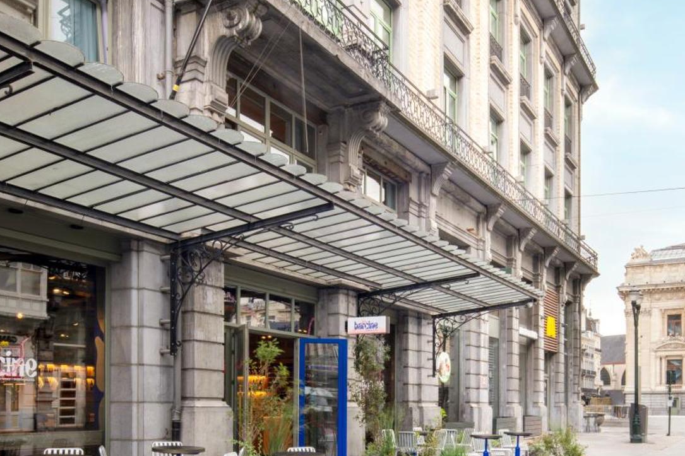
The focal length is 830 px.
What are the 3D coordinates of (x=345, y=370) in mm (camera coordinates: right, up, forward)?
(80, -2818, 16475)

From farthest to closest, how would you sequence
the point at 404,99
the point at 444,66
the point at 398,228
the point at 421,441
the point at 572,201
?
the point at 572,201, the point at 444,66, the point at 404,99, the point at 421,441, the point at 398,228

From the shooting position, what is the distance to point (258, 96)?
51.5 feet

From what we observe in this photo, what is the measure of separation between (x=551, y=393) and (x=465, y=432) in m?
19.9

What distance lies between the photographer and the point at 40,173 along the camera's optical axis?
10099mm

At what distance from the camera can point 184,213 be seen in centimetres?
1193

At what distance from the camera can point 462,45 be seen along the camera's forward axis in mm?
25170

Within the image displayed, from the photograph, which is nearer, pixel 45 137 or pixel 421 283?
pixel 45 137

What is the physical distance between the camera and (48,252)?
1185 cm

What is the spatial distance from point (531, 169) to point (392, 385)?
13328 millimetres

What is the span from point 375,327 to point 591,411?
3529cm

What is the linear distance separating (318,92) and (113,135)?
8.03 m

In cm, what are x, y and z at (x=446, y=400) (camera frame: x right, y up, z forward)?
(308, -513, 2445)

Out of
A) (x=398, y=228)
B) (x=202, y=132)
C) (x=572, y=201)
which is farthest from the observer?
(x=572, y=201)

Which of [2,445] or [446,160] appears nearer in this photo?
[2,445]

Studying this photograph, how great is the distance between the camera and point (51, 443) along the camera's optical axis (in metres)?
11.8

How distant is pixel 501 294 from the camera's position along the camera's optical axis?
2039cm

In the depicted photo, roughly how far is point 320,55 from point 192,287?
4939 millimetres

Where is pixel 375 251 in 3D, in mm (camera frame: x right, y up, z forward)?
(619, -443, 15332)

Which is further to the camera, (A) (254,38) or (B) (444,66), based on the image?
(B) (444,66)

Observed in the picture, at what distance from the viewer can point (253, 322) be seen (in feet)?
52.7

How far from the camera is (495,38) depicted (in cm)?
2832

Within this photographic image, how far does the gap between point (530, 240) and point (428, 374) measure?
9.99 m
